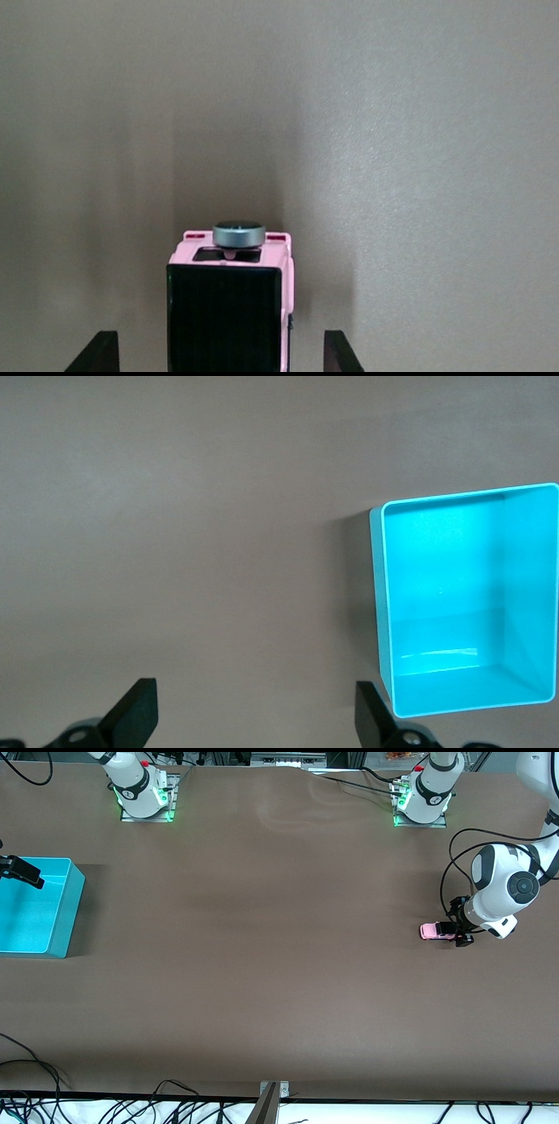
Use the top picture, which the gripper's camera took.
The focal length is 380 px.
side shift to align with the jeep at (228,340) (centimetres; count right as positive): +0.4
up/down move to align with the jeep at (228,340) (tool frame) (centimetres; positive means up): +1.3
